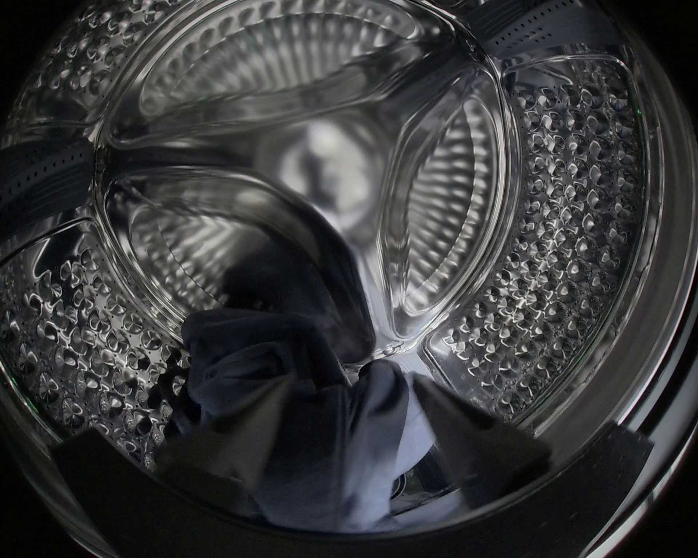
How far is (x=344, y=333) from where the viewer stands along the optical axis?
243mm

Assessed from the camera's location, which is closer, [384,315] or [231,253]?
[231,253]

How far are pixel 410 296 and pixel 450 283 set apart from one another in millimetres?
71

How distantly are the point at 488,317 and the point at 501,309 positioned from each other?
0.066 feet

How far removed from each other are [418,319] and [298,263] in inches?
7.83

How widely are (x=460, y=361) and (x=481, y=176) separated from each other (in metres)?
0.249

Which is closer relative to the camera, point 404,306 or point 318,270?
point 318,270

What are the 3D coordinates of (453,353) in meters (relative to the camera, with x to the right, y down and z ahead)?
(0.149, 0.107, 0.235)

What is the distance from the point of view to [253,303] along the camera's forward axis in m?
0.191

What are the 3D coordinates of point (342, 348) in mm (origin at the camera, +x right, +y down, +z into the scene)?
(-8, 96, 250)

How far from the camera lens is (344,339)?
247 mm

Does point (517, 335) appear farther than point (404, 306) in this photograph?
No

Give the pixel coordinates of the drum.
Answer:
[574,218]

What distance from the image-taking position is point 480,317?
22.3 cm

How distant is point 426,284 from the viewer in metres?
0.263

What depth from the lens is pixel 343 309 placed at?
0.741 ft

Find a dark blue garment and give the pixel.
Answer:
(292, 363)

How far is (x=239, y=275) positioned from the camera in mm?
178

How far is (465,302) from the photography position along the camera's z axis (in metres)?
0.249
